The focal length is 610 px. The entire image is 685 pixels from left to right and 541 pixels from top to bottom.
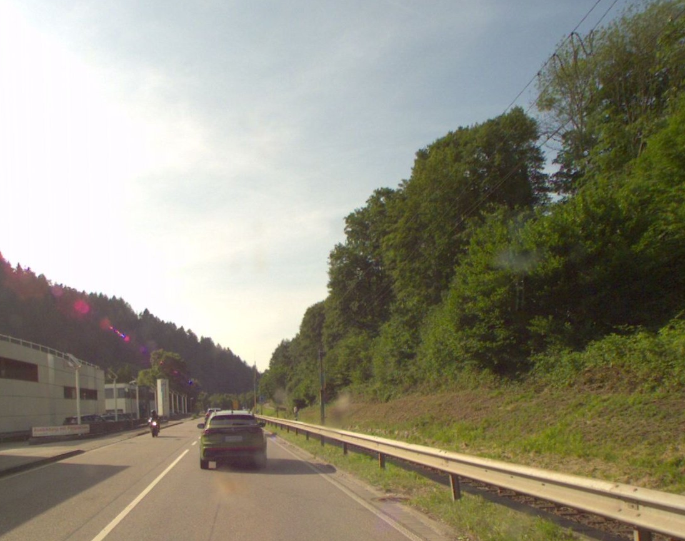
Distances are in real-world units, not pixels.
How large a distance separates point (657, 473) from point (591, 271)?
15.6 meters

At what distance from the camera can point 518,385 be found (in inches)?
1273

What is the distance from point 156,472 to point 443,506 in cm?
845

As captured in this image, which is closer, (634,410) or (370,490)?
(370,490)

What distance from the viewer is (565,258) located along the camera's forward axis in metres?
30.5

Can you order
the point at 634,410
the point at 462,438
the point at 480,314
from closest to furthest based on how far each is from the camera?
the point at 634,410 < the point at 462,438 < the point at 480,314

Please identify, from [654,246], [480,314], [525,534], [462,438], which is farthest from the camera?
[654,246]

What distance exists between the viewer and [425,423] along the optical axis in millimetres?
32956

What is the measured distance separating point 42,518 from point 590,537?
22.5 feet

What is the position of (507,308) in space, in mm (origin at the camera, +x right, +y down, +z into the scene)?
(7520, 2011, 31349)

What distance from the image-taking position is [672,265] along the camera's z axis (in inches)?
1304

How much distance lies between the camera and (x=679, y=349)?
23.6m

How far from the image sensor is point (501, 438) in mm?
25041

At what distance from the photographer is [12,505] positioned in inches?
337

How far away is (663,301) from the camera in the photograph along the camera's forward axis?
30919mm

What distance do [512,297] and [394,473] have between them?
2086cm

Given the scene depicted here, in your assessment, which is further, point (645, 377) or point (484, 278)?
point (484, 278)

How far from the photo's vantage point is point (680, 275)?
31.6 metres

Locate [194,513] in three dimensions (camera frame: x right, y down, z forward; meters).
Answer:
(-2.18, 3.50, 8.30)

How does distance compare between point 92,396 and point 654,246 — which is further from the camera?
point 92,396

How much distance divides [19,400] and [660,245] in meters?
40.0

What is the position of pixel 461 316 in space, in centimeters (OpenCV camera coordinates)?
(590, 256, 3385)

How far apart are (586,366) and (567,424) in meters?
4.96
